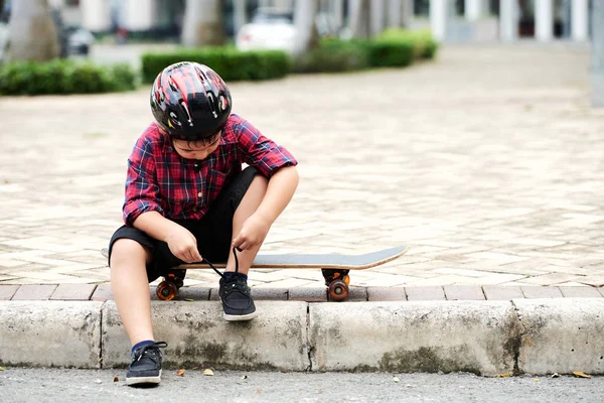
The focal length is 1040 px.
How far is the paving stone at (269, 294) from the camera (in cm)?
408.6
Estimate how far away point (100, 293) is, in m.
4.07
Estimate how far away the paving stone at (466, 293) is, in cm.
403.5
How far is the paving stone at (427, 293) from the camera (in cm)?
403.1
